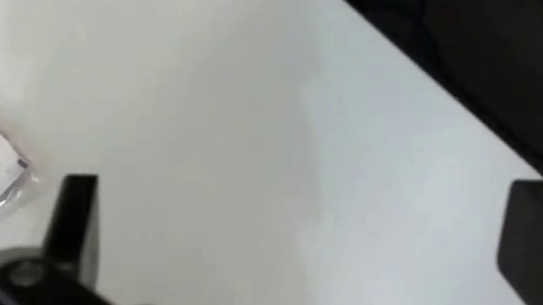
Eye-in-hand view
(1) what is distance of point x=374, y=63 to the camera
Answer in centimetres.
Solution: 42.2 centimetres
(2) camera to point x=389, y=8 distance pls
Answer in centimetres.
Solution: 132.3 centimetres
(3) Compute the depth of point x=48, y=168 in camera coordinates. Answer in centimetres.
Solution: 41.0 centimetres
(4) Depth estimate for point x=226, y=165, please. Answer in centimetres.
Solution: 42.2 centimetres
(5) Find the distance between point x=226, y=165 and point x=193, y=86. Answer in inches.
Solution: 1.9 inches
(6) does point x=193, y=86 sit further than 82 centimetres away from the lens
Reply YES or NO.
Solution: NO
